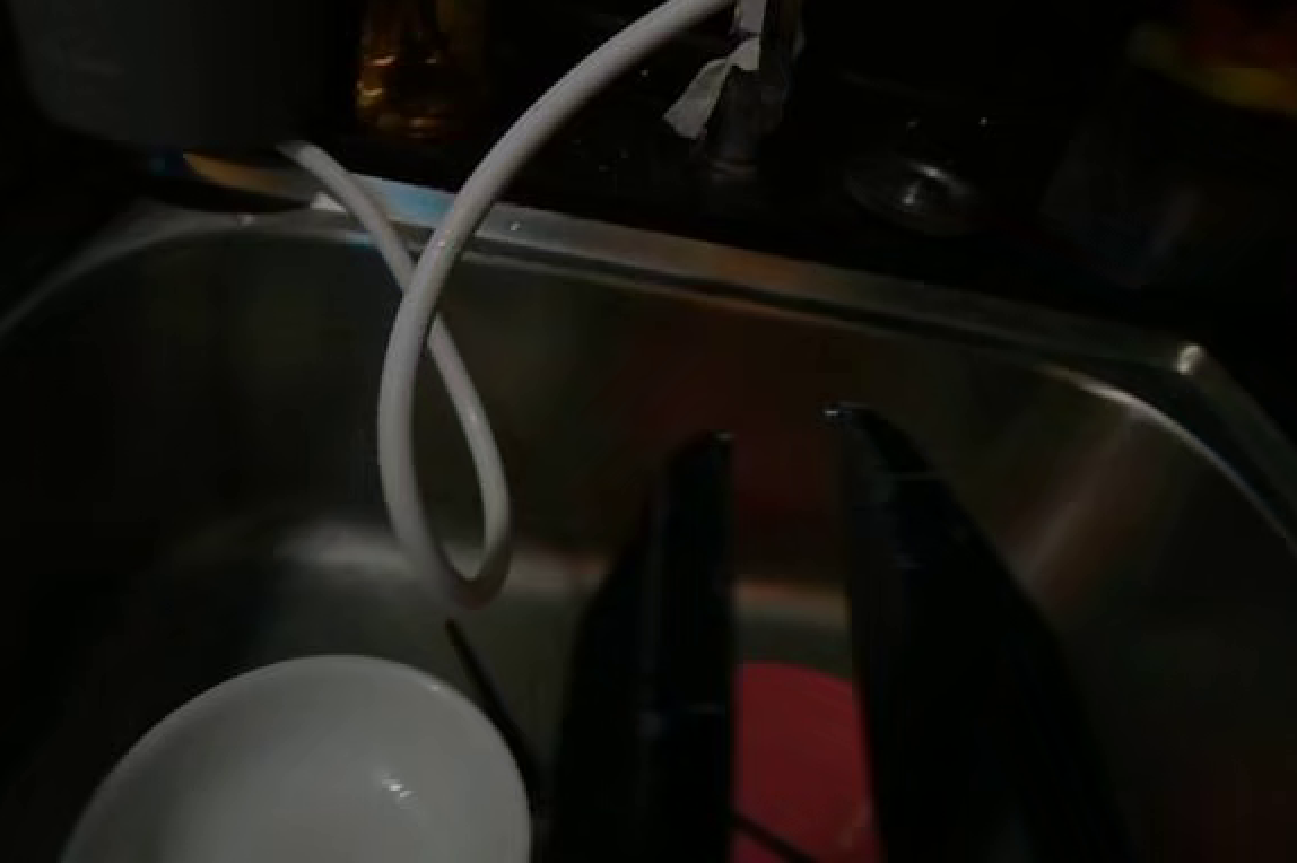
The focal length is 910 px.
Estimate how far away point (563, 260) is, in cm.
39.7
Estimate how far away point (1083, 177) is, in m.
0.497
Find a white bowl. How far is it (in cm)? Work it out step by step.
Position in the image: (326, 773)
Edge pixels: (120, 759), (511, 759)
Size in the image = 511 - 120 = 391 px
True size ~ 14.0 cm
Distance from the camera = focal length * true size / size in the image = 910 * 14.0 / 391 = 32.6 cm
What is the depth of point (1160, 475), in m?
0.417
